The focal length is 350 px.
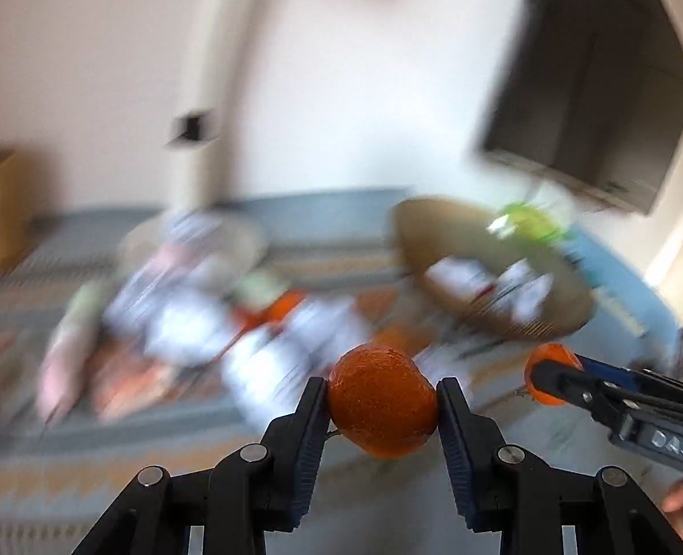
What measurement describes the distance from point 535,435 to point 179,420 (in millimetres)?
294

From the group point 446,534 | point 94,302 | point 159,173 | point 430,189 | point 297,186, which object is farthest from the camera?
point 430,189

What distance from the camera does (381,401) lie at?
0.321ft

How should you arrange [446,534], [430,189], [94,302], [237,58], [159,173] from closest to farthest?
[446,534] < [94,302] < [237,58] < [159,173] < [430,189]

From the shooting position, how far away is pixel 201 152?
12.50 inches

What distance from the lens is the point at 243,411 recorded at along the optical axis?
23.3 centimetres

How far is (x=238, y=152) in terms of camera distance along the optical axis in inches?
16.18

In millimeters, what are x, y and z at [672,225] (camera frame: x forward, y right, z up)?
(1535, 2146, 391)

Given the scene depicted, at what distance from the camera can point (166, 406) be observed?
21.8 centimetres

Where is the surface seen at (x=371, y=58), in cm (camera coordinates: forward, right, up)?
(39.5, 3.1, 28.5)

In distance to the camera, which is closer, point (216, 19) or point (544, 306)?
point (216, 19)

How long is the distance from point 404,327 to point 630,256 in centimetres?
169.8

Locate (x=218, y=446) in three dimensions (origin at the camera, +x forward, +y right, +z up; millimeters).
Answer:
(205, -84, -110)

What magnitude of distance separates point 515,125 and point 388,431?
0.480 metres

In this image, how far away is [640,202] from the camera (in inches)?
30.45

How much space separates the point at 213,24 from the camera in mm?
247

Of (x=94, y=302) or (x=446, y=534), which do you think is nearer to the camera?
(x=446, y=534)

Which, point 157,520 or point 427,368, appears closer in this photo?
point 157,520

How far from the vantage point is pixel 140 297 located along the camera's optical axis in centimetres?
23.7

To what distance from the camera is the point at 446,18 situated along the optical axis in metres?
0.384

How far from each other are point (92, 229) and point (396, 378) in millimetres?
418

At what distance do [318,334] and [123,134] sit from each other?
1.084 feet

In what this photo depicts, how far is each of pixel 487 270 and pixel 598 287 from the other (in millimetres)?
311
